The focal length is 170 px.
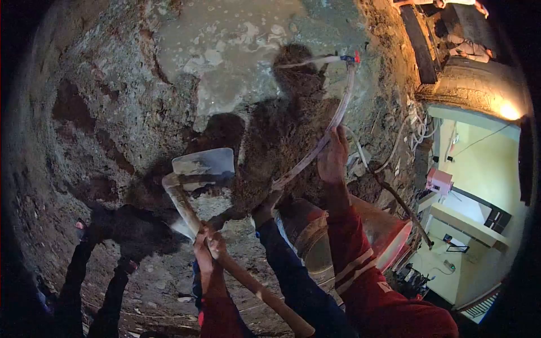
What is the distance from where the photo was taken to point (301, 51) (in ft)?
2.477

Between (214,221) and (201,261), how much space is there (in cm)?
42.5

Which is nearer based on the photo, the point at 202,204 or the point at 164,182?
the point at 164,182

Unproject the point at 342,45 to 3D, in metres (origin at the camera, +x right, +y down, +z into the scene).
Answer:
(0.407, -0.627, 0.713)

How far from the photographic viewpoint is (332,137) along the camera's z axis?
39.9 cm

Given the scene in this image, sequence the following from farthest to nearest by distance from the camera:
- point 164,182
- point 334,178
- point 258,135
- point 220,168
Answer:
point 258,135
point 220,168
point 164,182
point 334,178

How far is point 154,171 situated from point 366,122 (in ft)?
4.335

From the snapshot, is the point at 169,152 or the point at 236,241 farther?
the point at 236,241

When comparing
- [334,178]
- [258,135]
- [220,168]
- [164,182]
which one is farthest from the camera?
[258,135]

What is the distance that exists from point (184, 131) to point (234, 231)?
0.597m

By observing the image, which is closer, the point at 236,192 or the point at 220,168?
the point at 220,168

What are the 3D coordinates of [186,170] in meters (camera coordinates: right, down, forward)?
(-0.253, 0.027, 0.498)

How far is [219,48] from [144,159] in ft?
1.972

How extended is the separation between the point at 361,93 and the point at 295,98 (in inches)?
17.21

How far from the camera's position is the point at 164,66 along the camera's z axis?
60.0 centimetres

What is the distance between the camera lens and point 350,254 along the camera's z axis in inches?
11.61

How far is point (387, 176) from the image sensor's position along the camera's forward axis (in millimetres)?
1351

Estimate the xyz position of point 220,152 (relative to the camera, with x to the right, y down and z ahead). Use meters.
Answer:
(-0.143, -0.030, 0.513)

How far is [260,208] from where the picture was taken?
79.5cm

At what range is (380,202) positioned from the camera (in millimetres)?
1478

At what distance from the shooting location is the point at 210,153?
502 mm

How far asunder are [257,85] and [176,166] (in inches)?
21.55

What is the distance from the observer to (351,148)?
1076 mm
